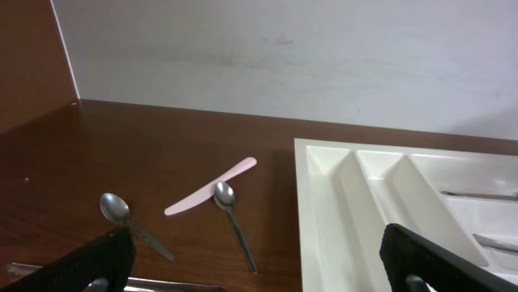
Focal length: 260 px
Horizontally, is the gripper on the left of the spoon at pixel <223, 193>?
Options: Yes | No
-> No
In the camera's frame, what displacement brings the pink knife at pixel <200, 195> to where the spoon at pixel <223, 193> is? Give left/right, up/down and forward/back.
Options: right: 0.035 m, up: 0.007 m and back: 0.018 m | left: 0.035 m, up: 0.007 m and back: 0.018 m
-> right: 0.035 m, up: 0.007 m and back: 0.018 m
